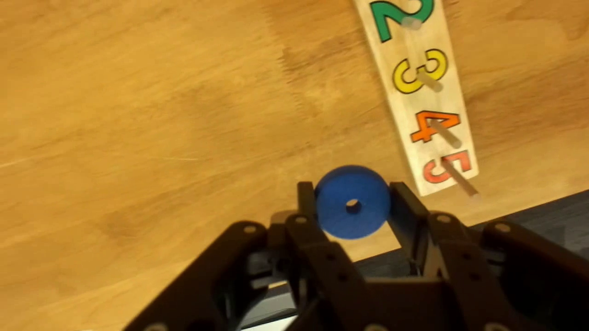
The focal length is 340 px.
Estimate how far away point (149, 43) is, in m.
0.240
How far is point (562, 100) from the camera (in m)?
0.274
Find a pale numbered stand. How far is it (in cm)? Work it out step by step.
Pixel: (426, 104)
Opposite edges: (387, 99), (458, 75)
Apparent span = sqrt((458 - 387)^2 + (99 - 75)^2) = 75 px
True span ≈ 5.4 cm
Depth = focal length * true span / apparent span = 340 * 5.4 / 75 = 24.5 cm
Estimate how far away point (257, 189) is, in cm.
29.9
